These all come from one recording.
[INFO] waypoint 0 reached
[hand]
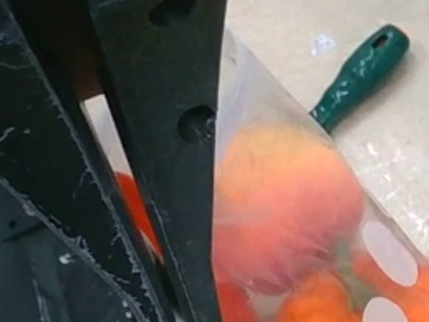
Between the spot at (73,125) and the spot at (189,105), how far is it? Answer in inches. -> Around 0.9 inches
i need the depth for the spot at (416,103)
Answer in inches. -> Around 18.2 inches
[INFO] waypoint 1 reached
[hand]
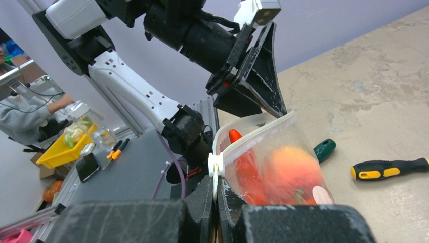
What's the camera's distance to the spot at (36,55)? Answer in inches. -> Around 28.3 inches
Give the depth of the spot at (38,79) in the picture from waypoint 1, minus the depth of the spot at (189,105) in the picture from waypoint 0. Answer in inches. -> 35.1 inches
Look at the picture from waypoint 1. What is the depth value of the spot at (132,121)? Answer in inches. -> Around 30.8 inches
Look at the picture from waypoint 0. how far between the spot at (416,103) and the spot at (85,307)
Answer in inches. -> Around 10.1 inches
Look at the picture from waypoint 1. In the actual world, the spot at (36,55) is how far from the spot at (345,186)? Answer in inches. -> Around 37.3 inches
